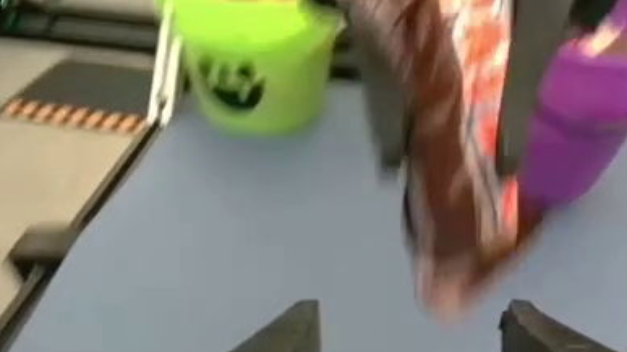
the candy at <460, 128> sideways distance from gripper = right 1.0 centimeters
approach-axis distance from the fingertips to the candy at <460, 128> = 1.4 centimeters
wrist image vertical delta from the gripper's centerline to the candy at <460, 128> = up 3.7 centimeters
